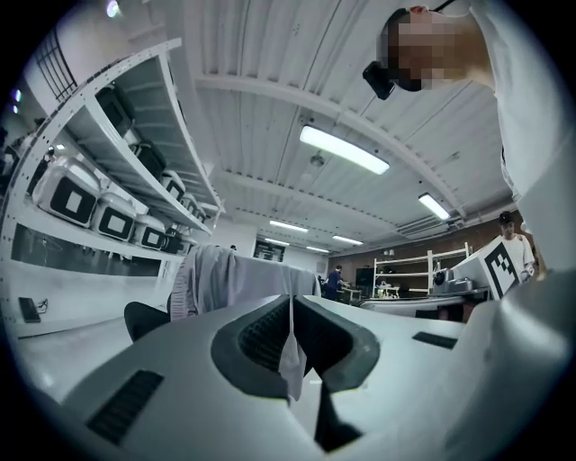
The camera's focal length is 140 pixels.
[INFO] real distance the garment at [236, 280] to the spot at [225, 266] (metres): 0.03
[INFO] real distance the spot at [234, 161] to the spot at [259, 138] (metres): 0.83
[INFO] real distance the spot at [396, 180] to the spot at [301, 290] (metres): 2.70
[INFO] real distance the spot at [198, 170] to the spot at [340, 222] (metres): 3.74
